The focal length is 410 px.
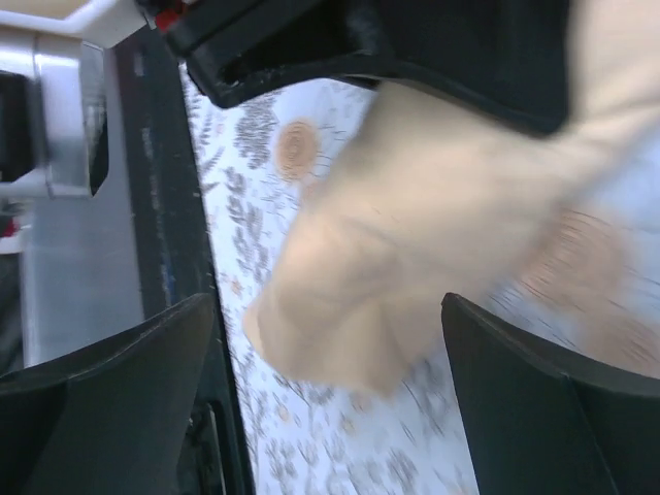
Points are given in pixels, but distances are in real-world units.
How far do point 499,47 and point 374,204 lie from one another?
0.203 ft

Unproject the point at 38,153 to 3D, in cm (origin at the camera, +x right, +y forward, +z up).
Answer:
(-6.9, 9.4, 2.3)

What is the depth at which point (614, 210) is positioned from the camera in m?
0.154

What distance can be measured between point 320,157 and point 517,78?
0.148 m

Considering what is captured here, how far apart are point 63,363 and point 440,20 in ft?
0.394

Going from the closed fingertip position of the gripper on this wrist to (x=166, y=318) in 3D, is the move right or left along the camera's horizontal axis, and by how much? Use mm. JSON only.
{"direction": "left", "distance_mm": 45}

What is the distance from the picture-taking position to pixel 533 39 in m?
0.117

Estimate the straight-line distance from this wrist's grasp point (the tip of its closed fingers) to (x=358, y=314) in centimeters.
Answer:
3.7

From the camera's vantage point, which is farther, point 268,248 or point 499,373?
point 268,248

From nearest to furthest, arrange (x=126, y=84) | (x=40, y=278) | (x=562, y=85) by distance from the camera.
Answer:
(x=562, y=85) < (x=126, y=84) < (x=40, y=278)

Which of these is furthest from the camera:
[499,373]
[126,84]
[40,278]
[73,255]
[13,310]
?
[13,310]

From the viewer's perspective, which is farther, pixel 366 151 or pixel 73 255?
pixel 73 255

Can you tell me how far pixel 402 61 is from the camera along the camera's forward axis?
99 mm

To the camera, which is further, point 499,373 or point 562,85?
point 562,85

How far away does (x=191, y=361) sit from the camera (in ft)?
0.410

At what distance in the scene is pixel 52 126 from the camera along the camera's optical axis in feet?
0.306

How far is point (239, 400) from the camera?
30.1 cm

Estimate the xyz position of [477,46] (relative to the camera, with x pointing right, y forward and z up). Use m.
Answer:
(0.041, 0.111, 0.056)

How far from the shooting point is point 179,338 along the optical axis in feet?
0.381

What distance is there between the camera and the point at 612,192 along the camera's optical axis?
15.4cm

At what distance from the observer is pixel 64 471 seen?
0.223 feet

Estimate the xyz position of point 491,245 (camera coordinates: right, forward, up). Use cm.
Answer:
(6.3, 15.8, 0.2)

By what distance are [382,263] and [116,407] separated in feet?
0.346

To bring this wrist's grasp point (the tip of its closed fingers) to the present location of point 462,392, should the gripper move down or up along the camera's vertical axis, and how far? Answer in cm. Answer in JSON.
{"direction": "down", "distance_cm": 2.5}

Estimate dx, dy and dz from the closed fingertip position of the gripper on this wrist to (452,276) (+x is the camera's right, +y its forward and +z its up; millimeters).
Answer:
(53, 23, 9)

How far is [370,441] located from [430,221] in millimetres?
140

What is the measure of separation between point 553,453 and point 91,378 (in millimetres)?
87
